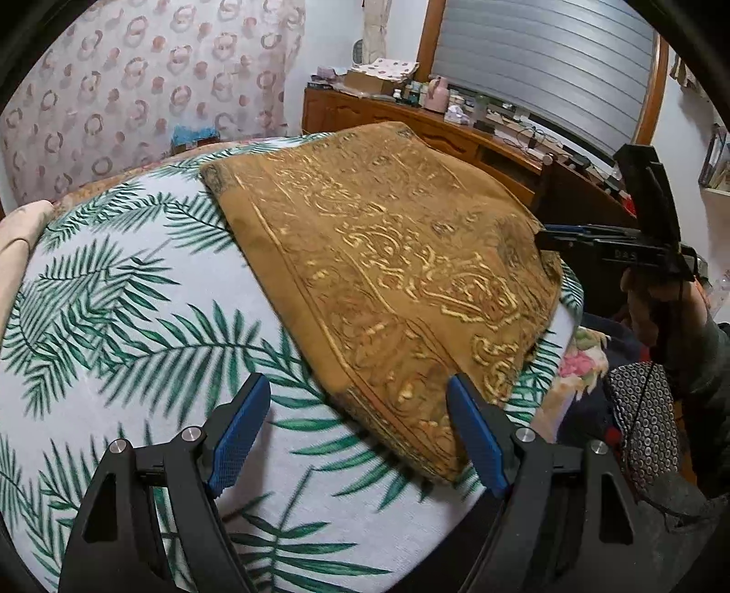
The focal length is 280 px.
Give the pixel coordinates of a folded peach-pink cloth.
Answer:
[18, 247]

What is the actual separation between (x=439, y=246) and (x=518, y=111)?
5.286ft

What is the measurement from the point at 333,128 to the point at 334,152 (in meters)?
1.678

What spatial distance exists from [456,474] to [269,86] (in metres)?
2.192

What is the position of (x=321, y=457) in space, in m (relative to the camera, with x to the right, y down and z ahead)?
(-0.016, 0.066, 0.110)

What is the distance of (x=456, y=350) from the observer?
4.85 inches

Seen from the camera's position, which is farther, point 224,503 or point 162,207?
point 162,207

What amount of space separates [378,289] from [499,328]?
70 millimetres

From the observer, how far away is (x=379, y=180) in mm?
267

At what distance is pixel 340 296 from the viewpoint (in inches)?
5.88

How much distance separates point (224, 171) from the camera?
0.733 ft

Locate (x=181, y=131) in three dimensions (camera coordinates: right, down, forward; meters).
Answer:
(-1.146, -1.134, 1.291)

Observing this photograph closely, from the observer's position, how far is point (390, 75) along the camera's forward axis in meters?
1.302

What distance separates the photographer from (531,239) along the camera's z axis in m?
0.220

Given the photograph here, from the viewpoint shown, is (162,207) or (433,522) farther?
(162,207)

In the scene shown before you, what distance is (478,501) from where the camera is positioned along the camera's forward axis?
103 millimetres

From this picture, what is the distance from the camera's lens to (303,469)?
105 mm

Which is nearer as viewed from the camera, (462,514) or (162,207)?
(462,514)
